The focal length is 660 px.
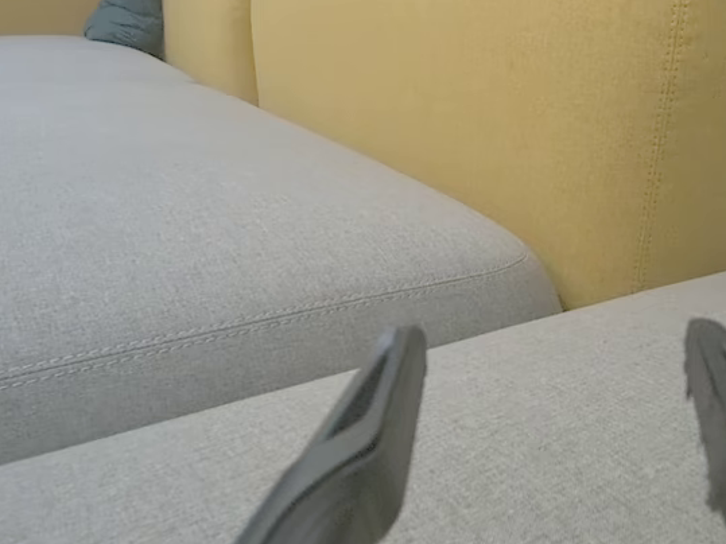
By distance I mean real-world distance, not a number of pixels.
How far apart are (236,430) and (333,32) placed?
89.0 centimetres

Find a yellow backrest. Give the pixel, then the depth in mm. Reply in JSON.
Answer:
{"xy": [551, 57], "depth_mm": 585}

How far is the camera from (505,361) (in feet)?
1.00

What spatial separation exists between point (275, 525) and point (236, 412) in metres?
0.23

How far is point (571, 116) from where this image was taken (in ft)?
1.87

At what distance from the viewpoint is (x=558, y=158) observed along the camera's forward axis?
0.59m

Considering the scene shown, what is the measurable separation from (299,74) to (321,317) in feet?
2.73

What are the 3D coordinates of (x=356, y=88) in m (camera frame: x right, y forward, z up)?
(-0.007, 0.996, 0.267)

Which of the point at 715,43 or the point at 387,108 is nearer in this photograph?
the point at 715,43

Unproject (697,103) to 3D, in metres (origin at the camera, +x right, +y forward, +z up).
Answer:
(0.267, 0.491, 0.141)

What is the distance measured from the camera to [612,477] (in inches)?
8.21

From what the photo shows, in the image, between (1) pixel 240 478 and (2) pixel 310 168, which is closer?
(1) pixel 240 478

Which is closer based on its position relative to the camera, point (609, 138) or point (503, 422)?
point (503, 422)

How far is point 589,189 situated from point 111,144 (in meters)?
0.51

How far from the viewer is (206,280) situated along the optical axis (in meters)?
0.48

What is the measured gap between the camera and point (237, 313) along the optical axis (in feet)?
1.52

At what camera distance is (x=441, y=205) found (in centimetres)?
65.4

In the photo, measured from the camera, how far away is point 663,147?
0.51 m
